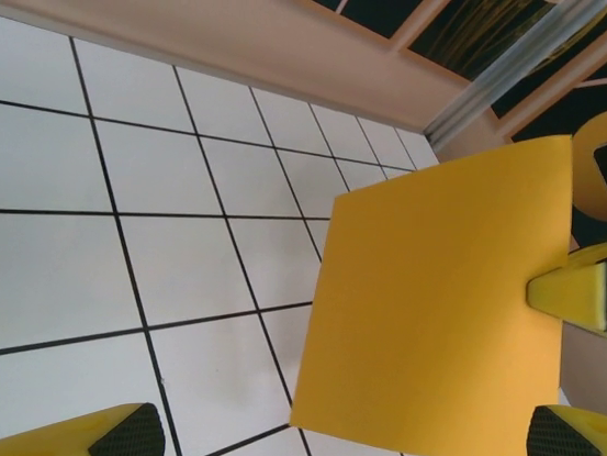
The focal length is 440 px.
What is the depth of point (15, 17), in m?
0.379
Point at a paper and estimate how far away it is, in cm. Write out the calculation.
Location: (430, 359)
Endpoints: (420, 454), (443, 164)
Size in pixels = √((443 - 420)² + (454 - 164)²) = 291 px
Actual size ≈ 17.4 cm
Distance from the camera = focal length · actual size / size in pixels = 440 · 17.4 / 291 = 26.3 cm
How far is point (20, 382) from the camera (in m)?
0.254
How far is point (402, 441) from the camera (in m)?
0.246
